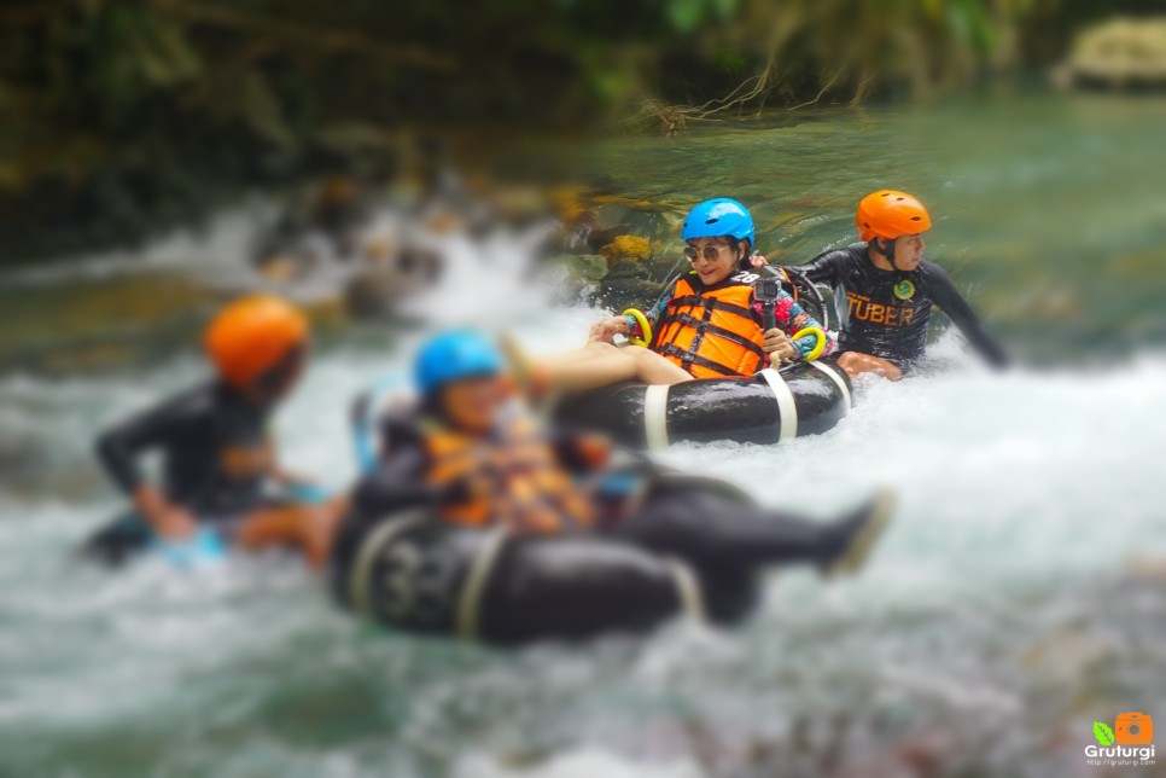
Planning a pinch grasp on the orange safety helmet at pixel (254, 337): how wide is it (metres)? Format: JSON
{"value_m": 0.24}
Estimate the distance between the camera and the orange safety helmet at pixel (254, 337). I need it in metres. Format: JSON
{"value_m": 4.25}
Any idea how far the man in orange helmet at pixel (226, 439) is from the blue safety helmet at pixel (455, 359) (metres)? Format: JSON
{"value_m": 0.60}
